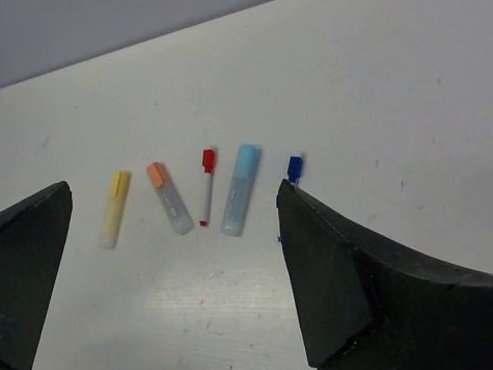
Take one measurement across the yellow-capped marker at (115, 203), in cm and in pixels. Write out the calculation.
Physical size: about 11.8 cm
Edges: (106, 248), (122, 170)
Apparent size = sqrt((122 - 106)^2 + (248 - 170)^2) = 80 px
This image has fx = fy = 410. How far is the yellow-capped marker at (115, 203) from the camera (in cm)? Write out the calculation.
Depth = focal length * physical size / apparent size = 410 * 11.8 / 80 = 60.5 cm
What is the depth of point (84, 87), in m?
0.783
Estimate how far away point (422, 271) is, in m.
0.071
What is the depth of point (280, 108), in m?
0.550
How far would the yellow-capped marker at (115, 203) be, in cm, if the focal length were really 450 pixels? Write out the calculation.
Depth = focal length * physical size / apparent size = 450 * 11.8 / 80 = 66.4 cm
